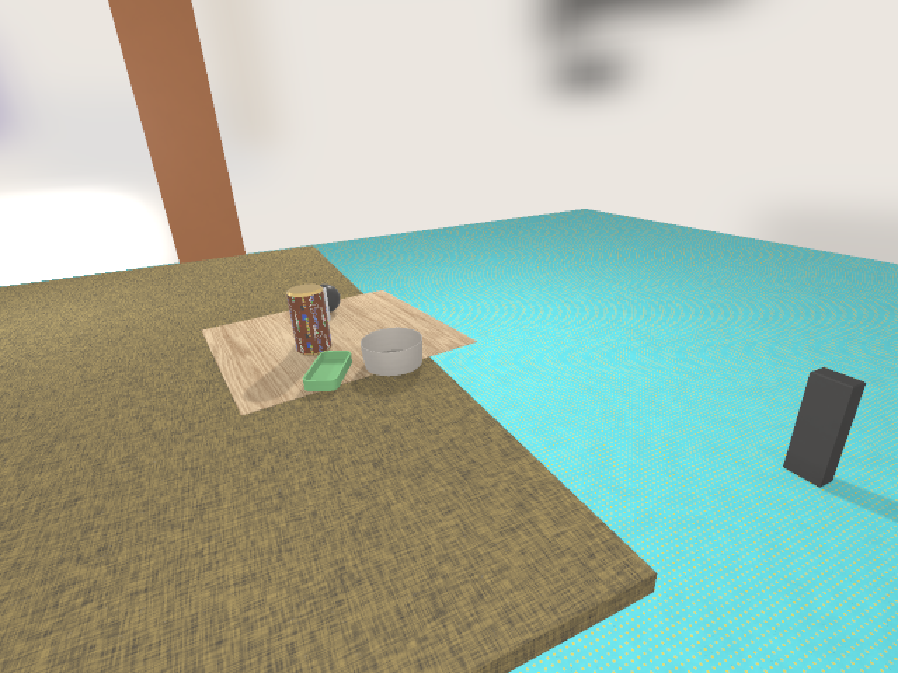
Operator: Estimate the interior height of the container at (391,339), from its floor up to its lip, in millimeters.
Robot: about 43 millimetres
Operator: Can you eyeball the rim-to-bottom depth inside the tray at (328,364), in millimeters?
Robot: about 15 millimetres
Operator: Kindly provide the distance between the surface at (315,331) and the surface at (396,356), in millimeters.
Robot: about 185 millimetres
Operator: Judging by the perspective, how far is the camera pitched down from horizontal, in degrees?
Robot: about 23 deg
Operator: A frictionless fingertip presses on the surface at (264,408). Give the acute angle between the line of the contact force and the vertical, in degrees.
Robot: about 2 deg
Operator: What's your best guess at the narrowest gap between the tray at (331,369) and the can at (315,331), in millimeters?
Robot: about 30 millimetres
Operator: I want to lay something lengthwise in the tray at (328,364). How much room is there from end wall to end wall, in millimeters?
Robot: about 107 millimetres
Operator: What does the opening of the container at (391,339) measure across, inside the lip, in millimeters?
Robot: about 106 millimetres
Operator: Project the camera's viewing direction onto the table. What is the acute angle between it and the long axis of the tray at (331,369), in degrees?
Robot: about 4 deg
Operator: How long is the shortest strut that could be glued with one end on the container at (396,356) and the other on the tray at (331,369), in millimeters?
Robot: about 24 millimetres
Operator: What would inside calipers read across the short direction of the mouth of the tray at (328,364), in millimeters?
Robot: about 51 millimetres
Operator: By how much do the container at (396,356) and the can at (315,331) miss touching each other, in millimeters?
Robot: about 90 millimetres
